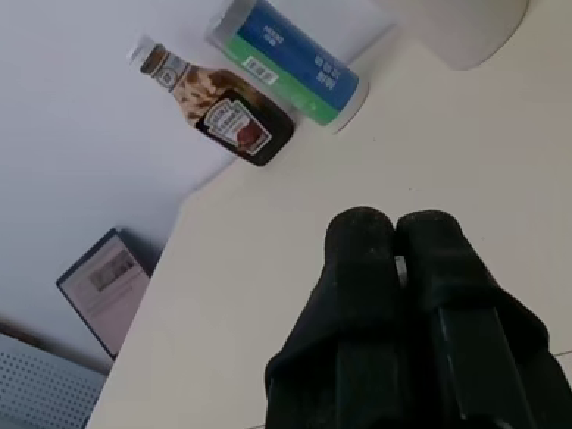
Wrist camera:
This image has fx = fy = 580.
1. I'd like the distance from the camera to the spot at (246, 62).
approx. 21.2 inches
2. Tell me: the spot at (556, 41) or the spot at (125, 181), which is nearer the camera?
the spot at (556, 41)
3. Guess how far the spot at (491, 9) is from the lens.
approx. 15.3 inches
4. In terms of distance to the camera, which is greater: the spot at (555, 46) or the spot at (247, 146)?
the spot at (247, 146)
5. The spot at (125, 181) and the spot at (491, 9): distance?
approx. 27.4 inches
